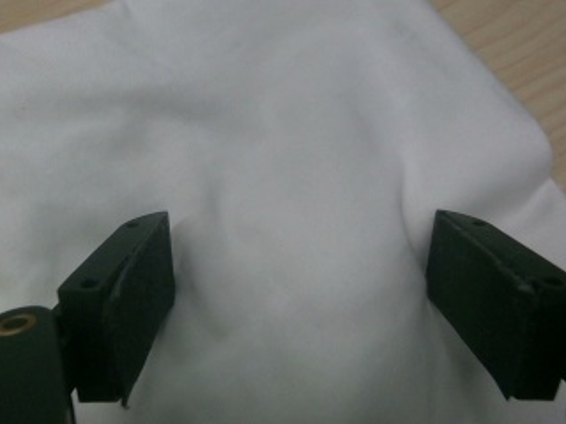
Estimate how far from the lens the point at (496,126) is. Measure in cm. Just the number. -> 12
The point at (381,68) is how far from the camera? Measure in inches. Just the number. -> 5
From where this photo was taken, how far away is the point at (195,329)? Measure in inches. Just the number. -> 3
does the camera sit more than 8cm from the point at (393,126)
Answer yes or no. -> Yes.
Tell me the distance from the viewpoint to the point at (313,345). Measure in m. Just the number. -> 0.09
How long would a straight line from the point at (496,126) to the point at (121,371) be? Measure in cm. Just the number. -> 12
